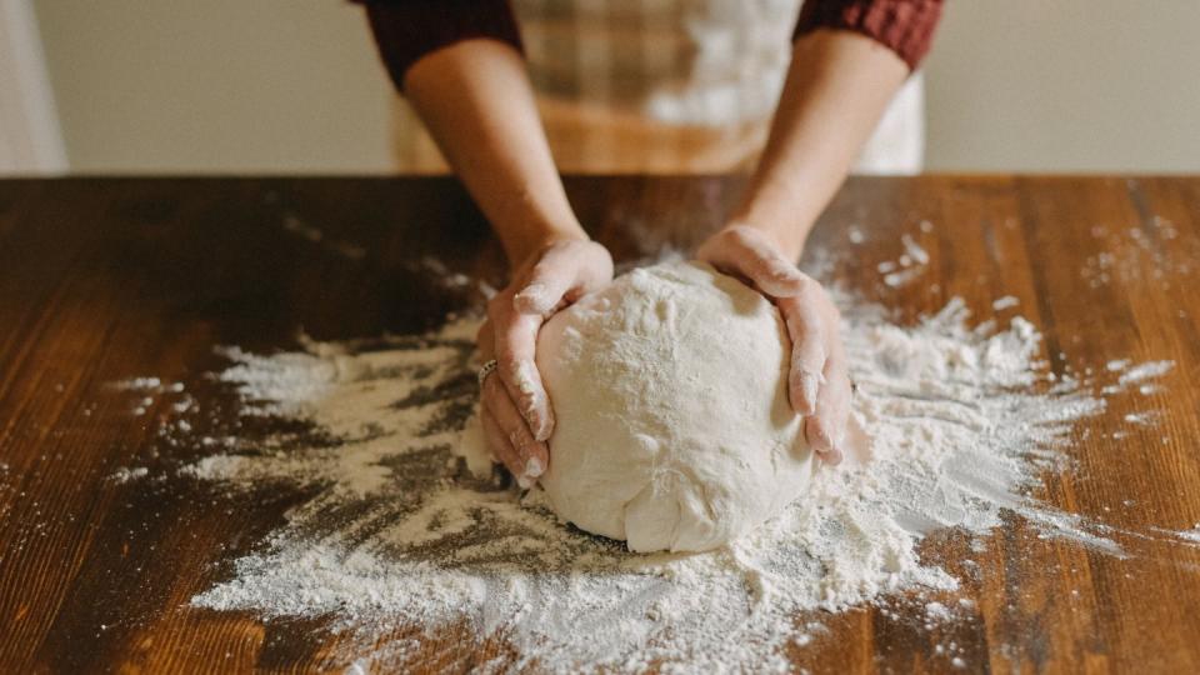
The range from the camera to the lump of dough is 1.20 m.
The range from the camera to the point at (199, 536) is 1.23 m.
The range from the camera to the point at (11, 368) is 1.41 m.
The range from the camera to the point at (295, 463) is 1.30 m.
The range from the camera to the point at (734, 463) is 1.19 m.
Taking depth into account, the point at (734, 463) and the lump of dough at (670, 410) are 0.06 m apart.
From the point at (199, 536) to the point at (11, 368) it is 0.29 m.
